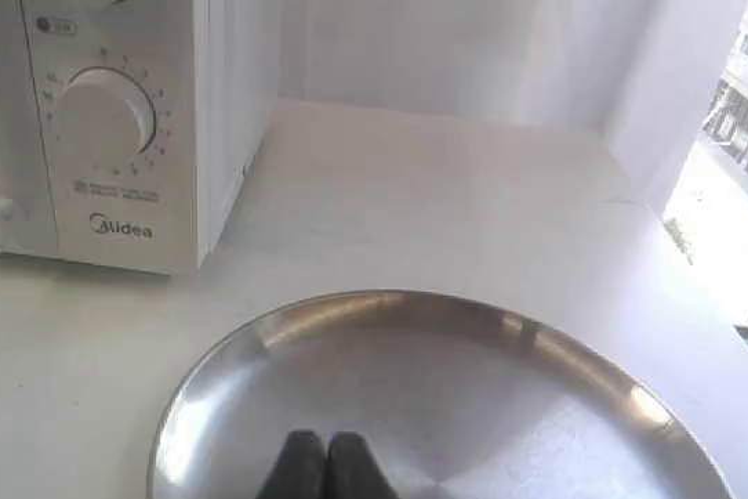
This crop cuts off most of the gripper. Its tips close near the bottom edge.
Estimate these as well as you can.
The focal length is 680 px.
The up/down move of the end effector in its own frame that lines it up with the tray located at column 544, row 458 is 11.3 cm down.
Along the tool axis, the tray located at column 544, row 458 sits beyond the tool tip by 18.1 cm.
